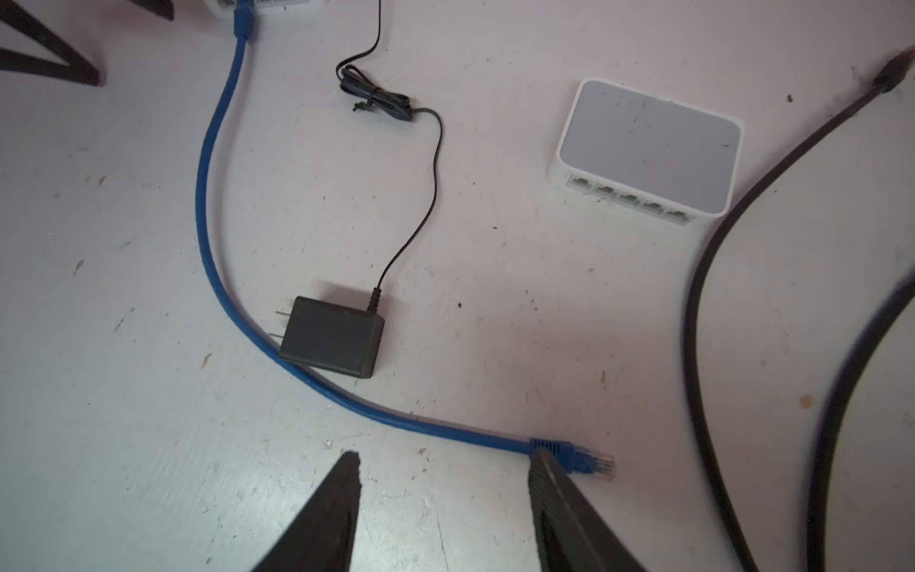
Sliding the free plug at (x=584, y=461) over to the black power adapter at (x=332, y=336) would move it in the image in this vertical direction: up.
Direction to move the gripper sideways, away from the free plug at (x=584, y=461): left.
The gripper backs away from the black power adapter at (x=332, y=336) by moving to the right.
